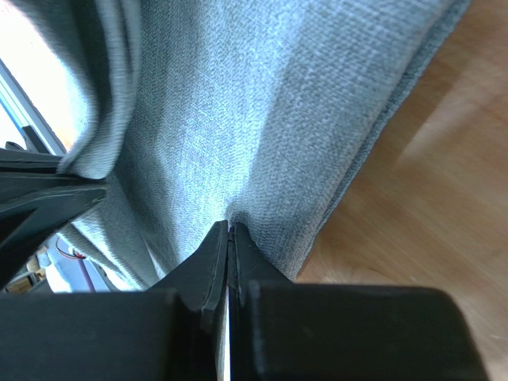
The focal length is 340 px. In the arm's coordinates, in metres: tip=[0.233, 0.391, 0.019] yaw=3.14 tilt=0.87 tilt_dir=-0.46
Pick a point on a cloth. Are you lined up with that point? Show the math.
Cloth: at (243, 93)
Where the gripper would land if lowered straight down: (238, 222)
Error right in the image ≈ 0.012 m
Error up in the image ≈ 0.062 m
Image right, in the arm's axes = (cos(yaw), sin(yaw)) = (cos(3.14), sin(3.14)) = (-1.000, 0.002)
Image up, in the arm's axes = (-sin(yaw), cos(yaw)) = (-0.002, -1.000)
Move = error right * image right + error up * image up = 0.012 * (-1.000, 0.002) + 0.062 * (-0.002, -1.000) = (-0.012, -0.062) m
Goal = tip + move = (0.233, 0.391) + (-0.012, -0.062) = (0.221, 0.329) m
Length of the move = sqrt((-0.012)^2 + (-0.062)^2) = 0.063 m
Lined up (within 0.02 m)? 0.063 >= 0.02, so no
